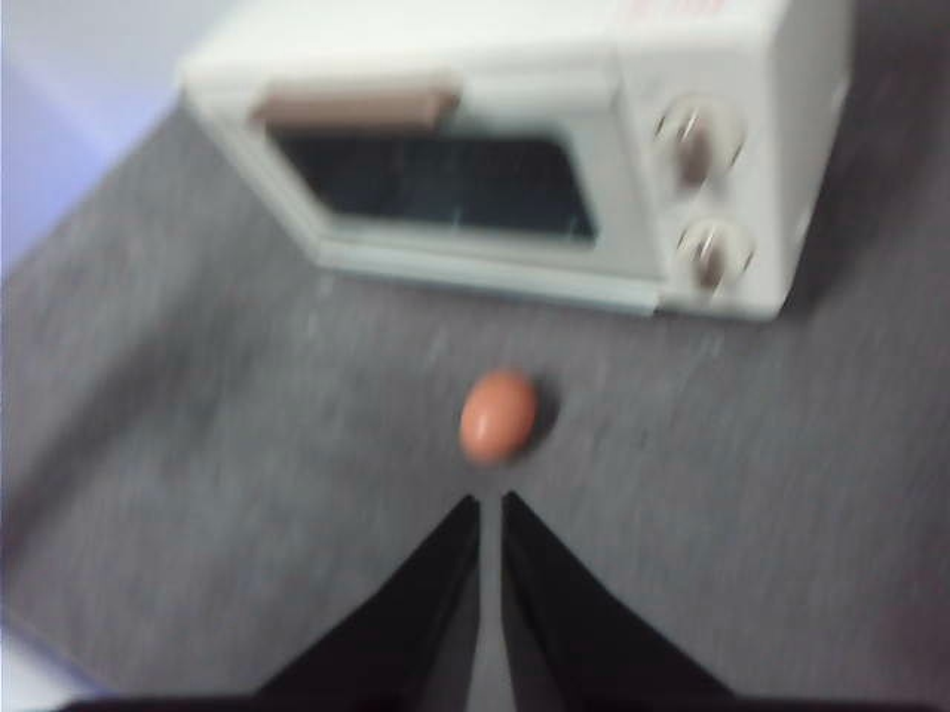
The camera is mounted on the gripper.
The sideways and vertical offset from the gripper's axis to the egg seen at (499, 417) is 0.007 meters to the right and 0.103 meters down.
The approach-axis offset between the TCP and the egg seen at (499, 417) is 0.244 meters.
